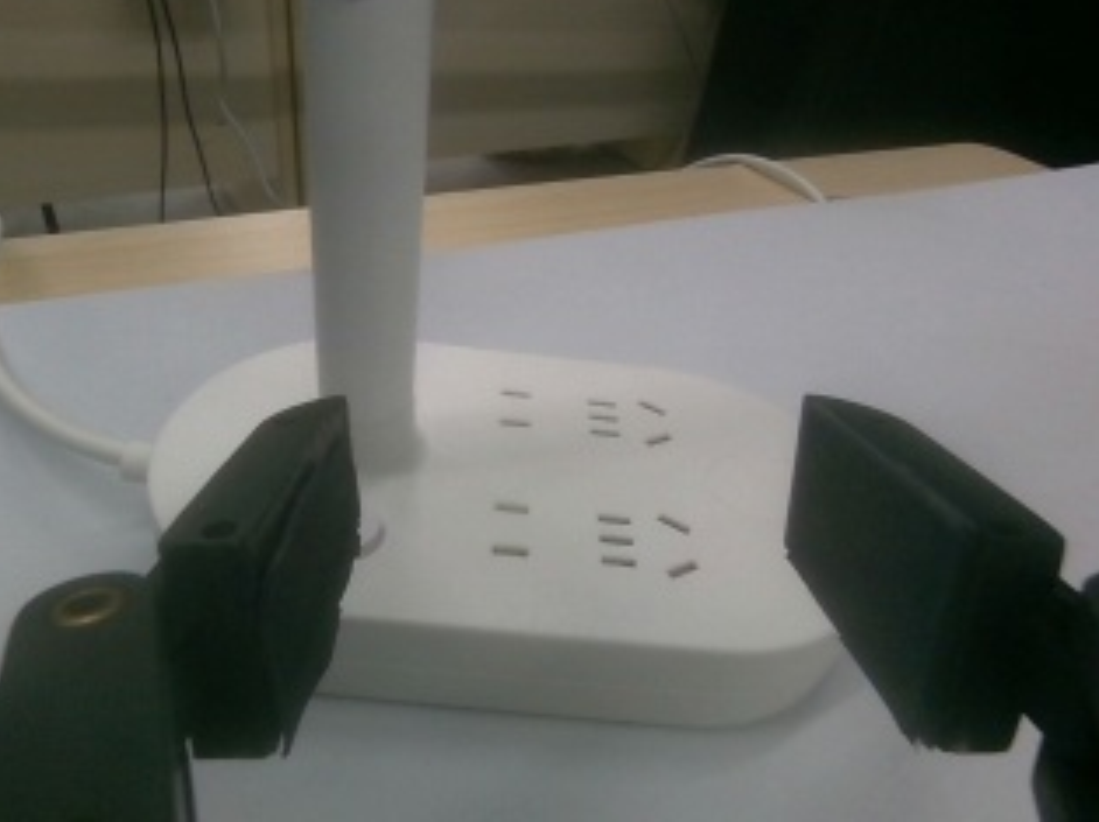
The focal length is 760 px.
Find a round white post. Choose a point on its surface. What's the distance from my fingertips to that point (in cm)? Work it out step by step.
Where the fingertips would meet: pixel (565, 453), depth ≈ 11.4 cm
Round white post: pixel (362, 211), depth ≈ 14.2 cm
Forward = object depth - fingertip depth = 14.2 - 11.4 = 2.8 cm
Right of the fingertips ≈ -3.5 cm
Down from the fingertips ≈ -4.3 cm
Total distance = √(forward² + right² + down²) = √(2.8² + (-3.5)² + (-4.3)²) = 6.2 cm
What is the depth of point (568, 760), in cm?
16.3
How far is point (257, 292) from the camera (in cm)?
29.5
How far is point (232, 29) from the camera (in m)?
1.20
